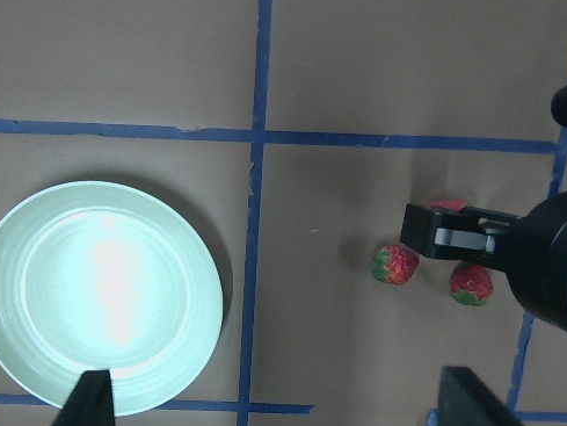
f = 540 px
Operator: Which way must the plate at (x=95, y=278) move to reach the strawberry at (x=394, y=262), left or right?
Robot: Right
Operator: Determine whether a 0.14 meters forward translation of the gripper leaves the fingertips short of the point level with the strawberry at (x=394, y=262).
Robot: Yes
